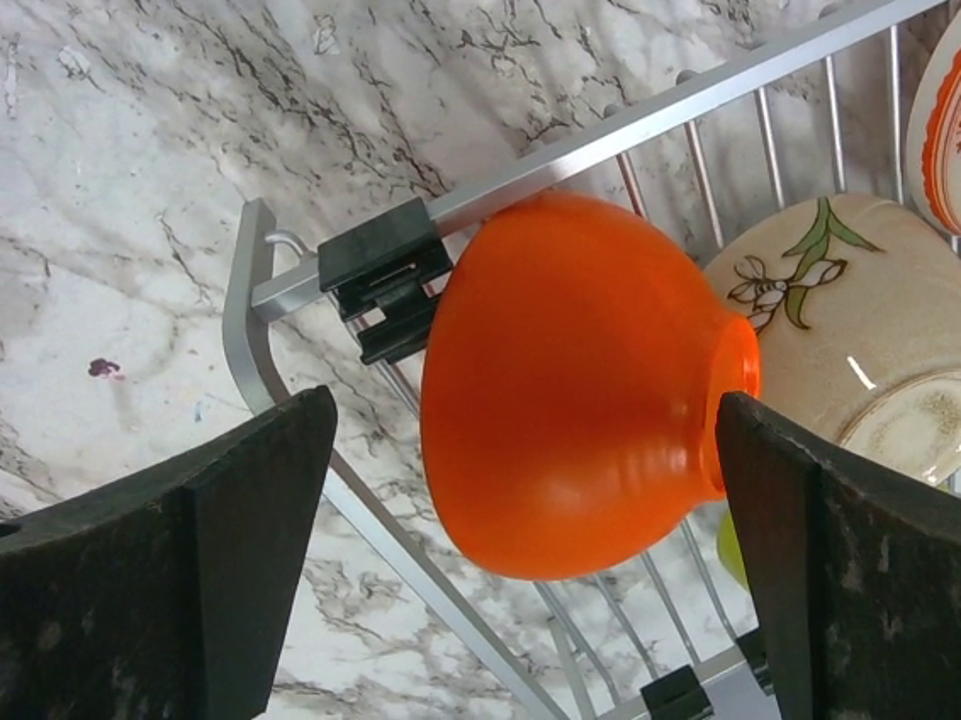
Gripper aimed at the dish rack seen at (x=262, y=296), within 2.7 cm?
no
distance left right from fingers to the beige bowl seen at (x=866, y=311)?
right: 9.9 cm
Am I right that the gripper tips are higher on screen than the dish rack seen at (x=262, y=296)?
no
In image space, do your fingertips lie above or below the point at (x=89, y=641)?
above
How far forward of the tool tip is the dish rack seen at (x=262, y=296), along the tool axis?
~2.9 cm
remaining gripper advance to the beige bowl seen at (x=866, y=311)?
~4.5 cm
